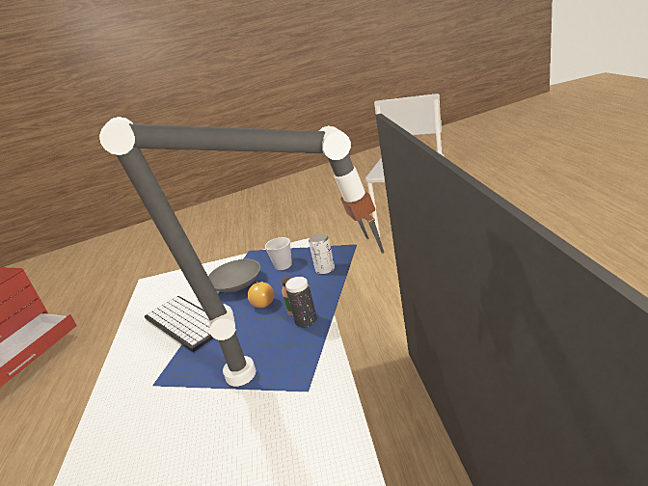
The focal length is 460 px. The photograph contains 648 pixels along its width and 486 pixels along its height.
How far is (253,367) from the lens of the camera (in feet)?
3.751

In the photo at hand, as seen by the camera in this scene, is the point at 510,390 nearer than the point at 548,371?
No

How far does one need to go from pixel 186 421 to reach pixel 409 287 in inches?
38.77

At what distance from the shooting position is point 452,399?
1519mm

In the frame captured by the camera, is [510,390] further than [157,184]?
Yes

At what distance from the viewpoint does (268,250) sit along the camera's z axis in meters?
1.563

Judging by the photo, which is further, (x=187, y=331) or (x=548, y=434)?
(x=187, y=331)

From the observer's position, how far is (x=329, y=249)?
1.492 meters

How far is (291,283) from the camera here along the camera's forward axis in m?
1.254

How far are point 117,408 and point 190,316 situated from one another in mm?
348

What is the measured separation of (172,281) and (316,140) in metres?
0.989

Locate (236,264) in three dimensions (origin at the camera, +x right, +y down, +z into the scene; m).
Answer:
(-0.310, 0.077, 1.632)

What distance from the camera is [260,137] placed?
911 mm

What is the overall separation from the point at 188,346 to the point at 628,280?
214.0 cm

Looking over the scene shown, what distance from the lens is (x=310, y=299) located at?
4.147 feet

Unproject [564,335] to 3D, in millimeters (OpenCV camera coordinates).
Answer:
(373, 143, 719)

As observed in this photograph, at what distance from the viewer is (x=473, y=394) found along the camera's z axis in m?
1.270
